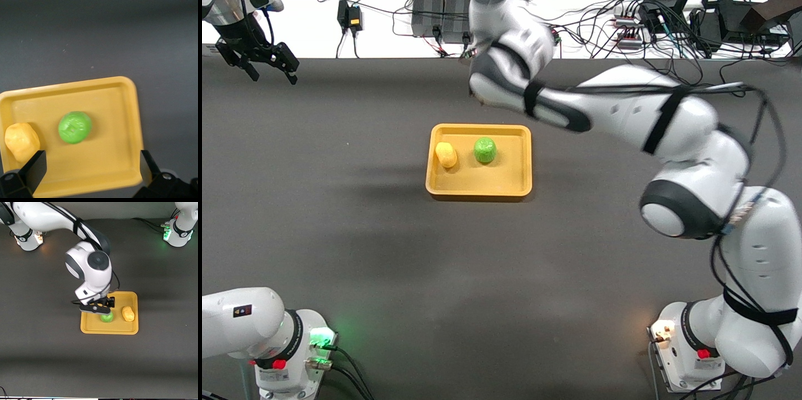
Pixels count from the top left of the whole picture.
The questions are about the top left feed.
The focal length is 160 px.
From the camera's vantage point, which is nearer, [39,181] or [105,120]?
[39,181]

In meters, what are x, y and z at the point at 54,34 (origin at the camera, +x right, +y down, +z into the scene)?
(-0.107, -0.157, 0.386)

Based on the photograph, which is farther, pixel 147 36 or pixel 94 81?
pixel 147 36

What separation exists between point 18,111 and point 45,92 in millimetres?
86

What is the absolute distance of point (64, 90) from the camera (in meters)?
0.378

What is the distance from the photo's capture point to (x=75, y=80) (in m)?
0.392

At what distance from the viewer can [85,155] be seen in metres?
0.397

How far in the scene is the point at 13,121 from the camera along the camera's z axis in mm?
387

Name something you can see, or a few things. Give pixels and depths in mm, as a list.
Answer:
- tray [123, 123]: 398 mm
- potato [21, 141]: 345 mm
- apple [75, 127]: 334 mm

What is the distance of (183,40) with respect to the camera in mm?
399

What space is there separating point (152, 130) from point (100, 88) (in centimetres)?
16.8

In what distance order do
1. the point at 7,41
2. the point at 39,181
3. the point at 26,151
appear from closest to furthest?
the point at 39,181 < the point at 26,151 < the point at 7,41

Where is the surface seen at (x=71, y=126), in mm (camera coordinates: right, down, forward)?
(-58, 57, 334)

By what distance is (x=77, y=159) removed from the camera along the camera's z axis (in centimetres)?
39.7

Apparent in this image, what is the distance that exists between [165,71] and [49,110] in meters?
0.306

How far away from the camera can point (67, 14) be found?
15.20 inches

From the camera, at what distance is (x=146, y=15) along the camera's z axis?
0.393m
